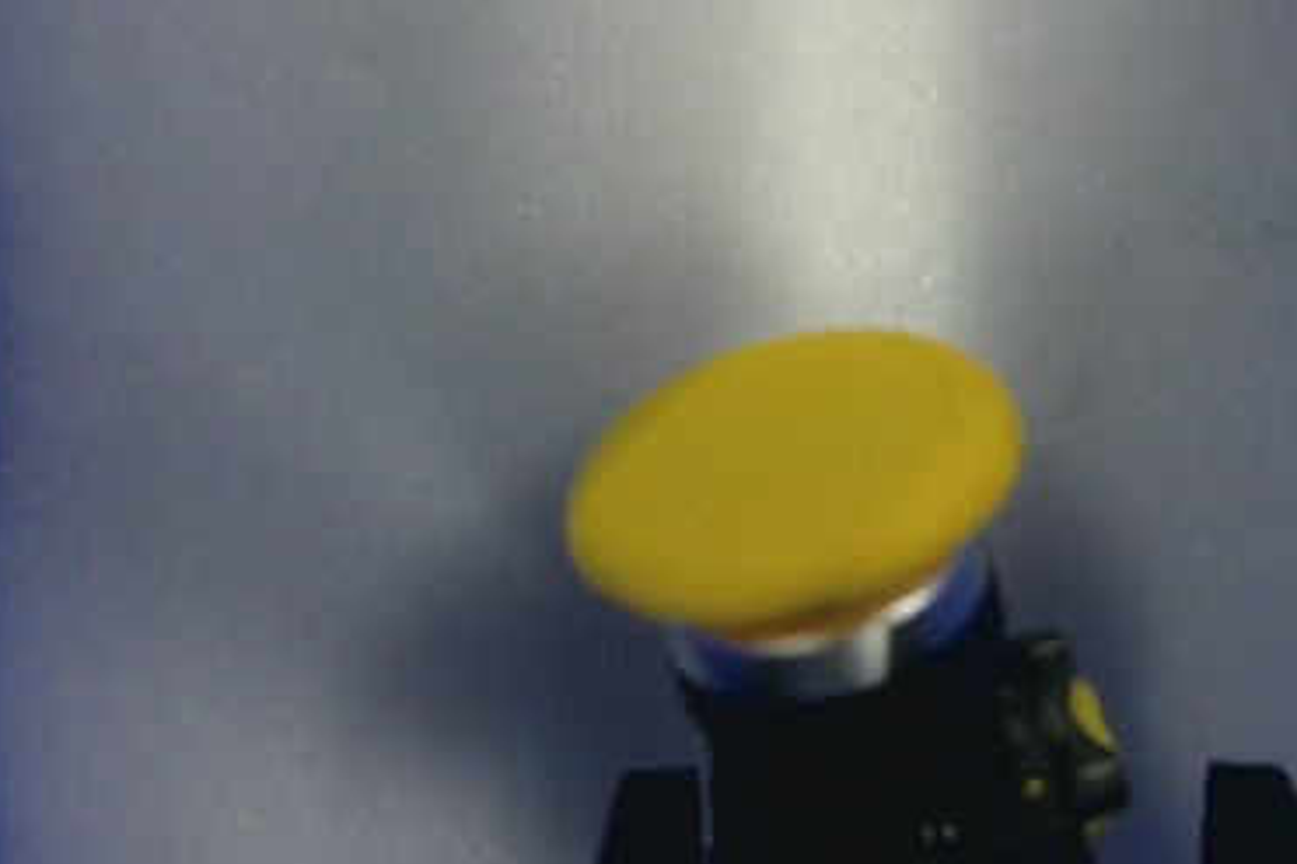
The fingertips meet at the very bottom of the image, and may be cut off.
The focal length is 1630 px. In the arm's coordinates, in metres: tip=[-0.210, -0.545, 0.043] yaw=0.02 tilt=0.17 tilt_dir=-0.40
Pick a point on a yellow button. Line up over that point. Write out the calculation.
Yellow button: pixel (795, 484)
Spot straight below the gripper: (951, 862)
Offset right in the picture ≈ -0.015 m
Offset up in the picture ≈ 0.042 m
Picture right, in the arm's axes = (cos(yaw), sin(yaw)) = (cos(0.02), sin(0.02)) = (1.000, 0.020)
Picture up, in the arm's axes = (-sin(yaw), cos(yaw)) = (-0.020, 1.000)
Move = offset right × picture right + offset up × picture up = -0.015 × (1.000, 0.020) + 0.042 × (-0.020, 1.000) = (-0.016, 0.042) m
New position = tip + move = (-0.210, -0.545) + (-0.016, 0.042) = (-0.226, -0.503) m
Distance to move = √((-0.016)² + 0.042²) = 0.045 m
Lined up to begin with (within 0.02 m)? 0.045 ≥ 0.02, so no
